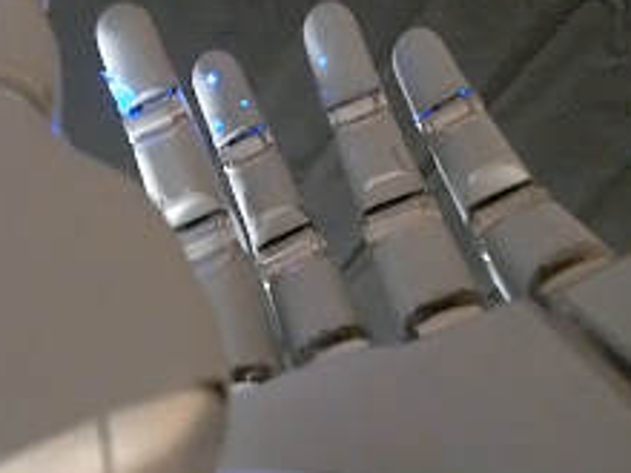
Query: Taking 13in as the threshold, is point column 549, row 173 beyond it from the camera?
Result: Yes
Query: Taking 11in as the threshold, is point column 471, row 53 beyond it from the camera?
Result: Yes
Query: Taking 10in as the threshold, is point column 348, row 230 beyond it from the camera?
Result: Yes
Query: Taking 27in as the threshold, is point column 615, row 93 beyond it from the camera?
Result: No
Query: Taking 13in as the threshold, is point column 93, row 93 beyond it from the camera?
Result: Yes
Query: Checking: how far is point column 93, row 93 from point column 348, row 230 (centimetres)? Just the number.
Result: 32.4
